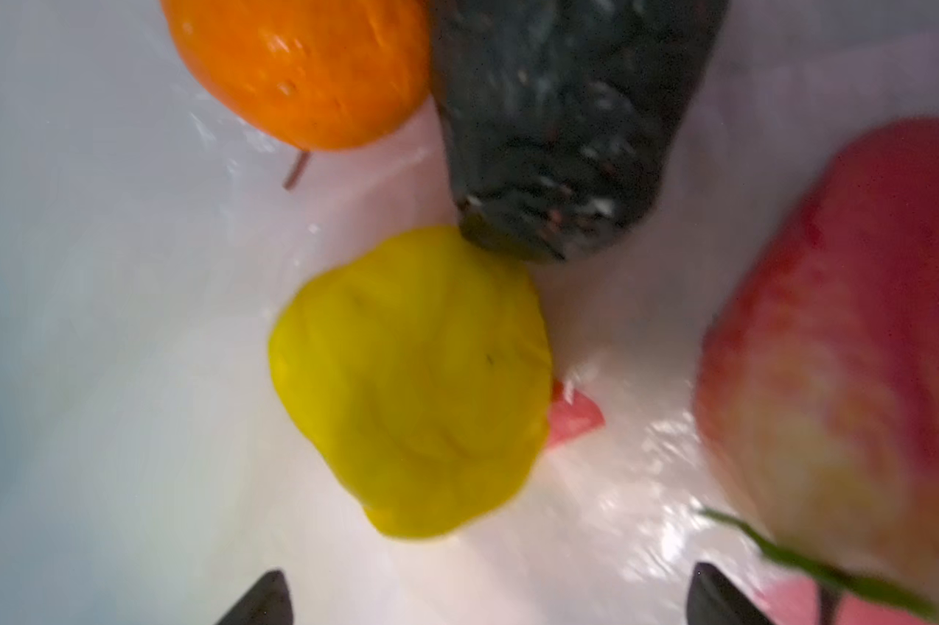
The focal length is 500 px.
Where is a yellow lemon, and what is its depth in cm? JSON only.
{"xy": [408, 344], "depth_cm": 10.3}
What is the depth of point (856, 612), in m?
0.110
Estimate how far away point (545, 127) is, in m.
0.084
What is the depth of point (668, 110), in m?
0.087
